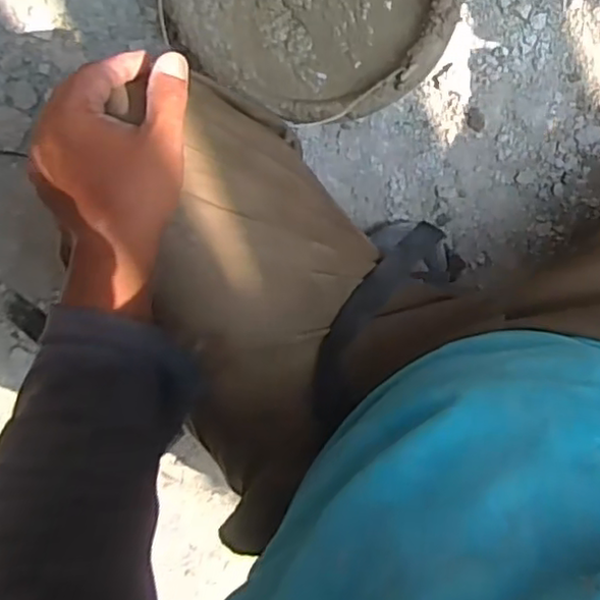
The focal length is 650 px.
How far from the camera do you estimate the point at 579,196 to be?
681mm

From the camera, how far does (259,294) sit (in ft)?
1.514

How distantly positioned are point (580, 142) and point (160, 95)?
0.461 meters

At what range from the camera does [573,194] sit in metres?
0.682

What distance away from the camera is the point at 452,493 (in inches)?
12.33

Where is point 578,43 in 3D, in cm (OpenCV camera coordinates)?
(29.6, -27.5, 61.7)

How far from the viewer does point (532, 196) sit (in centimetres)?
69.1

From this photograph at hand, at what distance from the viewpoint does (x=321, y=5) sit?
548 mm

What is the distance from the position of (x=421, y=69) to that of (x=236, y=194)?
0.645ft

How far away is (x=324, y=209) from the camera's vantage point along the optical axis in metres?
0.491

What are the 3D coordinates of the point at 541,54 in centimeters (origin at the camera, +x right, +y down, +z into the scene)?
(25.8, -26.4, 63.0)

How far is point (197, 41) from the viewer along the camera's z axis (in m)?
0.564

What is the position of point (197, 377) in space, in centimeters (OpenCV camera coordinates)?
(-6.0, 4.5, 47.4)

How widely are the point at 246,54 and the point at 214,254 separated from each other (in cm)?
22.3

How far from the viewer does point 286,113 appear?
566 millimetres
